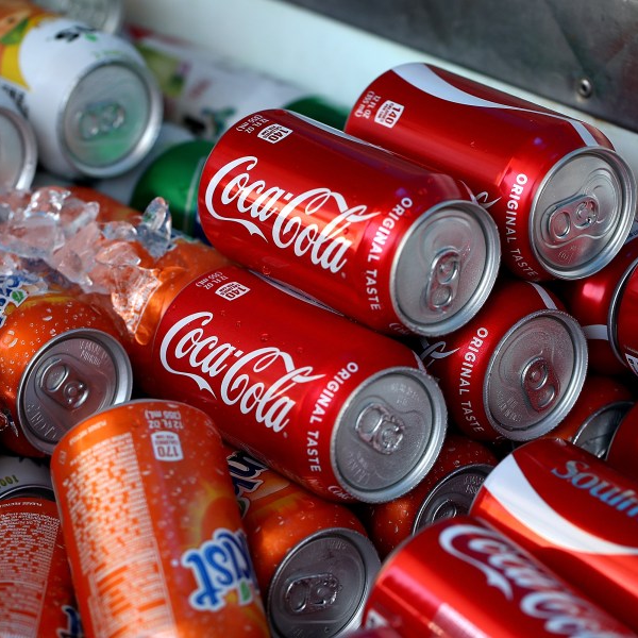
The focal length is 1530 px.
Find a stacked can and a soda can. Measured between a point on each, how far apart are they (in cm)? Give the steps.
Stacked can: pixel (508, 165), depth ≈ 57.5 cm
Soda can: pixel (298, 387), depth ≈ 56.0 cm
Gap in the image plane ≈ 11.5 cm
Depth gap = 57.5 - 56.0 = 1.5 cm
Distance = √(gap in the image plane² + depth gap²) = √(11.5² + 1.5²) = 11.6 cm
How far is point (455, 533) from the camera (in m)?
0.510
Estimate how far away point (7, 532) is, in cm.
56.5
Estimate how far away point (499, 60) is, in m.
0.722
